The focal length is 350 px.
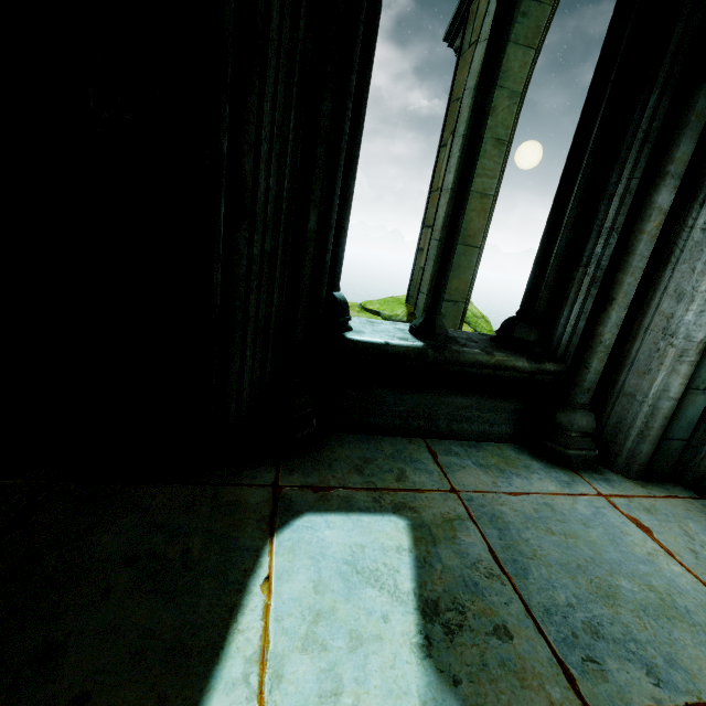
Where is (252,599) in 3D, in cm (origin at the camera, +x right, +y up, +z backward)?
(-39, -95, -136)

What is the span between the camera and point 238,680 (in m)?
1.12

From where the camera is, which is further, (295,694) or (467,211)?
(467,211)

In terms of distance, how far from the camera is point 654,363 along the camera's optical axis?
248 cm

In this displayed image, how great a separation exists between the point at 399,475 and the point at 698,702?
1440 mm

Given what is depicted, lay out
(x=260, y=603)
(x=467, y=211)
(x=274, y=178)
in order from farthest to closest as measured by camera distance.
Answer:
(x=467, y=211) > (x=274, y=178) > (x=260, y=603)

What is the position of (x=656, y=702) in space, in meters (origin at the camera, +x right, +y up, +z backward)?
(1.08, -1.24, -1.26)

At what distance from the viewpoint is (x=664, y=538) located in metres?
2.09

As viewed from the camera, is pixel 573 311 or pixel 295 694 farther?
pixel 573 311

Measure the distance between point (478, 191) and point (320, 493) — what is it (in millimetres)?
5946

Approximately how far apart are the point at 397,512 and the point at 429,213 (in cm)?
692

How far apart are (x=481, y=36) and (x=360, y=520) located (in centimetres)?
739

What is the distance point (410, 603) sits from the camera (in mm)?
1451

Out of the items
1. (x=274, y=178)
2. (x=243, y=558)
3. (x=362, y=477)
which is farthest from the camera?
(x=362, y=477)

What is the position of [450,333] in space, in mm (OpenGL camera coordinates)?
(845, 167, -3057)

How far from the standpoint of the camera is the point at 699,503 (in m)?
2.51

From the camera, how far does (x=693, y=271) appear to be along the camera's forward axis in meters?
2.29

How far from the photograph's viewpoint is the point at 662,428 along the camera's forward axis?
2.52 meters

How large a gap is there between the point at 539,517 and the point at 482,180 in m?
5.70

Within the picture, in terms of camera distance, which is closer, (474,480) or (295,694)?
(295,694)

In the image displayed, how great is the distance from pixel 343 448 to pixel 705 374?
258cm

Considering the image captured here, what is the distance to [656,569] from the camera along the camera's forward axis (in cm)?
185

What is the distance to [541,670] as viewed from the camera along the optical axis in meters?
1.29
